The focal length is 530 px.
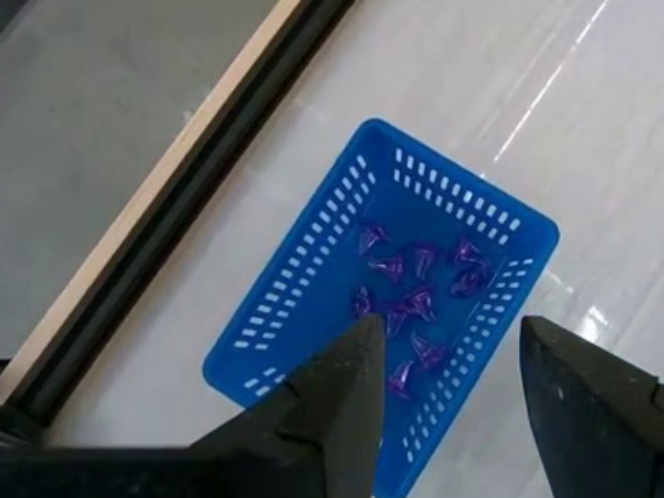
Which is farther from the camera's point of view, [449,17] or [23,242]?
[23,242]

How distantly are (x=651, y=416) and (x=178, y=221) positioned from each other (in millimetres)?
297

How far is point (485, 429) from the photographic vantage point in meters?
0.289

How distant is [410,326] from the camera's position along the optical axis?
300 millimetres

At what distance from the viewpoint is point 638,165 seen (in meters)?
0.294

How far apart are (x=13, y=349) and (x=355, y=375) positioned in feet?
4.519

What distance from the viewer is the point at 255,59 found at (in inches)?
12.81

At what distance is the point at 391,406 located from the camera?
0.966 feet

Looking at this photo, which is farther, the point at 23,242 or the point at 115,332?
the point at 23,242

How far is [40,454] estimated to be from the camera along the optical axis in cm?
3.9

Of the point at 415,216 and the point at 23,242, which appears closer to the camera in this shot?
the point at 415,216

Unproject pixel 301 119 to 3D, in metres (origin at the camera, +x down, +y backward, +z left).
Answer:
(-0.081, -0.336, 0.018)

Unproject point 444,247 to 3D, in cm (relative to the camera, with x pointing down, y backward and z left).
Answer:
(-0.1, -30.2, -6.5)

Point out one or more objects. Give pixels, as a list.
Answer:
- blue basket (387,314)

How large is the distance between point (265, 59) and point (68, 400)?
0.232m

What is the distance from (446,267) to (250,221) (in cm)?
12.1

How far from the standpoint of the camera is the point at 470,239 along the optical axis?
0.979 ft

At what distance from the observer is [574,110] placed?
1.003 ft
